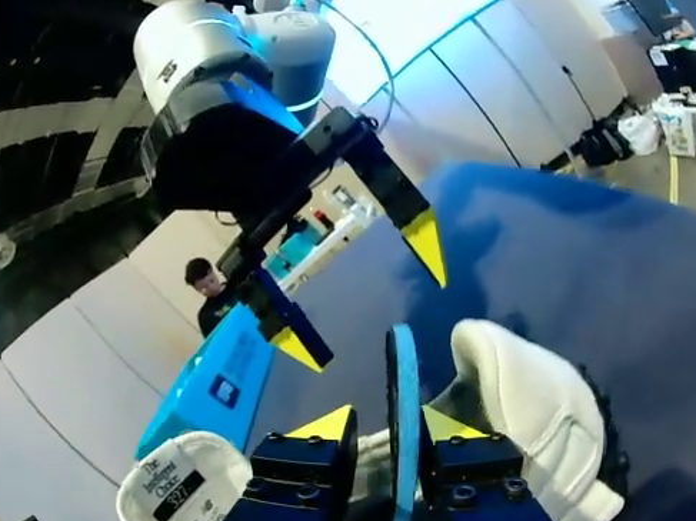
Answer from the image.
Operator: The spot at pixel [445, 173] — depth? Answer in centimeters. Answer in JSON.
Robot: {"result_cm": 78.9}
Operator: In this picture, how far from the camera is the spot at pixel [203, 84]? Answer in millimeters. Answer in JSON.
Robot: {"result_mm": 118}
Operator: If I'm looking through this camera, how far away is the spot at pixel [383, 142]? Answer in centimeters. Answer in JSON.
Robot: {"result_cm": 199.4}
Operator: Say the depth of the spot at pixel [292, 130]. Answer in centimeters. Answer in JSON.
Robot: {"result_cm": 16.0}
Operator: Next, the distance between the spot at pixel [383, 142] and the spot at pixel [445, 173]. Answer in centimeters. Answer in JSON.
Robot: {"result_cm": 134.1}
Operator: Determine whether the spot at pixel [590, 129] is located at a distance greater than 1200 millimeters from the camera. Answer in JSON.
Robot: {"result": true}
